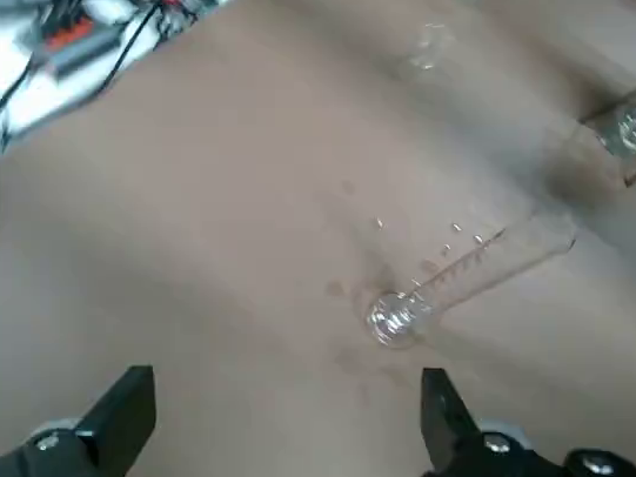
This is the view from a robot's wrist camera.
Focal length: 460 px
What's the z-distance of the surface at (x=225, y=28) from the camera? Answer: I'd estimate 0.580 m.
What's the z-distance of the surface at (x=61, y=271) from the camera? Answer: I'd estimate 0.413 m.
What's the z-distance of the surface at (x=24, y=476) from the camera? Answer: I'd estimate 0.088 m.
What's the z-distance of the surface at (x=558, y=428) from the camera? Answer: I'd estimate 0.480 m.
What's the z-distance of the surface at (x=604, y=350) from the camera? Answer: I'd estimate 0.534 m.
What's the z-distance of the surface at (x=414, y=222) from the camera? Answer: I'd estimate 0.536 m.
